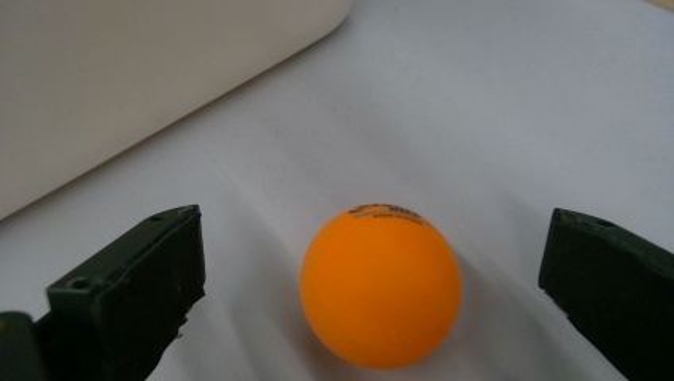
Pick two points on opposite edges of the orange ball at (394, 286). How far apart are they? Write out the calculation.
True size: about 3.8 cm
Edges: (301, 286), (460, 286)
Size in pixels = 460 - 301 = 159 px
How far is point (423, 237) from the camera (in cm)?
7.9
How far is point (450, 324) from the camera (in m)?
0.08
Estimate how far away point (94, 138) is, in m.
0.12
